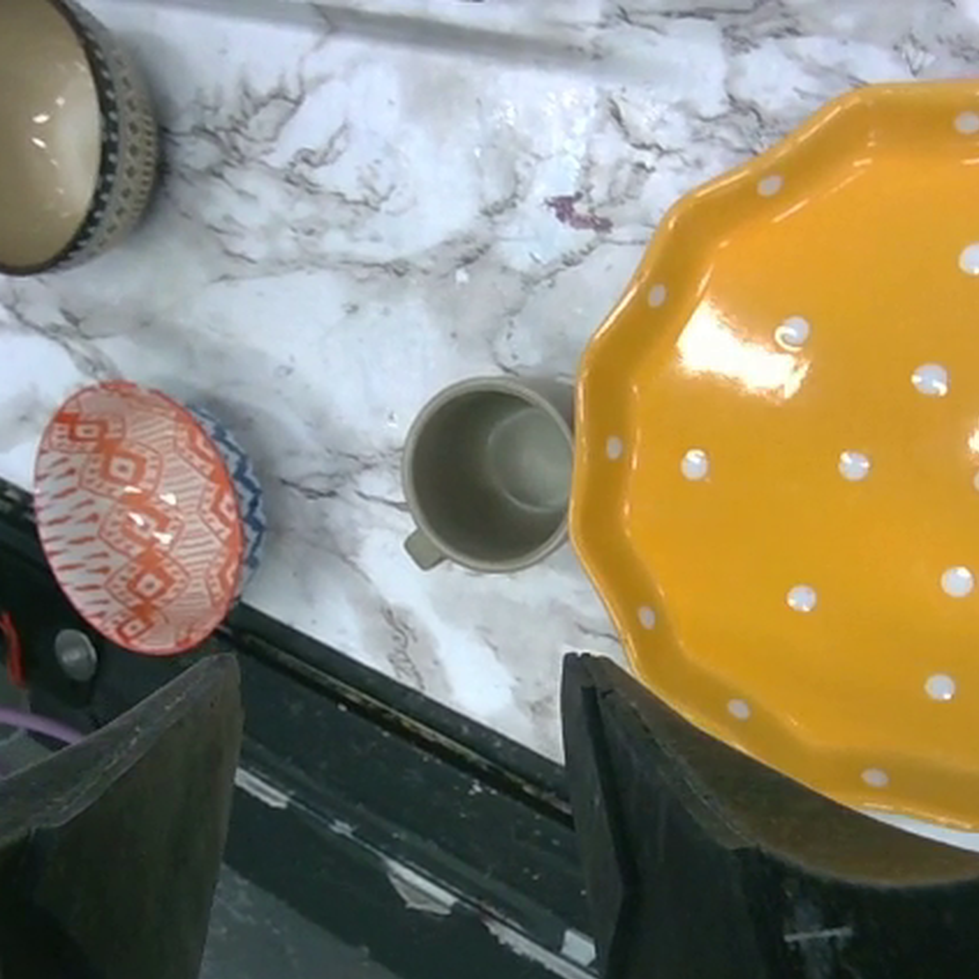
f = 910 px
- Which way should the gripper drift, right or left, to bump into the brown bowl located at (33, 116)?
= left
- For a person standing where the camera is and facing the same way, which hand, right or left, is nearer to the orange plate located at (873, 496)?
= right
